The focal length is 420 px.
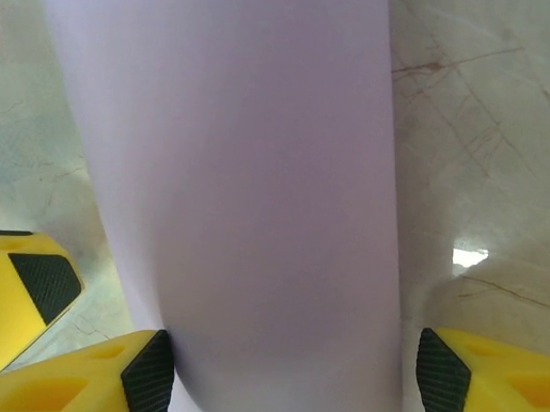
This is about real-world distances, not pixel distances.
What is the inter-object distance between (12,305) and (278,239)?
0.122 meters

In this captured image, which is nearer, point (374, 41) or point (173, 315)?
point (374, 41)

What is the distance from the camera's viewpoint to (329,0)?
0.224 feet

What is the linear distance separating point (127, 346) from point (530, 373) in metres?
0.072

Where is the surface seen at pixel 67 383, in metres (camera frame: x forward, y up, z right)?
(0.073, -0.030, -0.035)

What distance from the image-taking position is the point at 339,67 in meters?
0.072

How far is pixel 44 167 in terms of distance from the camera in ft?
0.589

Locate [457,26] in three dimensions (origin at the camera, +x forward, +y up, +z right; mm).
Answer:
(71, 31, 32)

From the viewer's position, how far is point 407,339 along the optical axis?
0.104m

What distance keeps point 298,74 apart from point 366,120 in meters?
0.016

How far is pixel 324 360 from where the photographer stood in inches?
3.59

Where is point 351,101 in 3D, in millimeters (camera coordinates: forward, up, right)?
(75, 19, 14)

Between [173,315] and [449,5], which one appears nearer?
[449,5]

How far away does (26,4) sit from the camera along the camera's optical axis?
0.143 m

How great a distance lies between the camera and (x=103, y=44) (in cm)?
8.2

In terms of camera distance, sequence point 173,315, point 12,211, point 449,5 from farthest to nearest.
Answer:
point 12,211 > point 173,315 > point 449,5

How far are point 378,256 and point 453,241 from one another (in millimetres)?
16

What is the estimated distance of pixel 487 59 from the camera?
0.070 meters

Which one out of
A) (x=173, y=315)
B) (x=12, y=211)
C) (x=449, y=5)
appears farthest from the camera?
(x=12, y=211)

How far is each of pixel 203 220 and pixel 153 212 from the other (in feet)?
0.044

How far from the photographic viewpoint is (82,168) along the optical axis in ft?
0.530

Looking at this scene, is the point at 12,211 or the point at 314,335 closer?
the point at 314,335

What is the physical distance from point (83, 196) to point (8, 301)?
0.045 m
